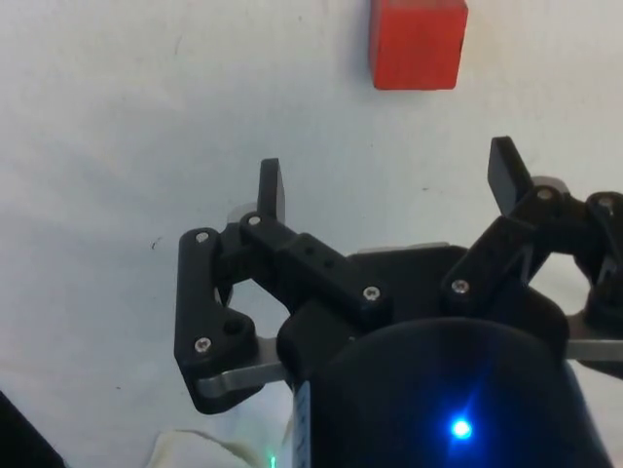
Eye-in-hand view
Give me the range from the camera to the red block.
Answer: 33.8 centimeters
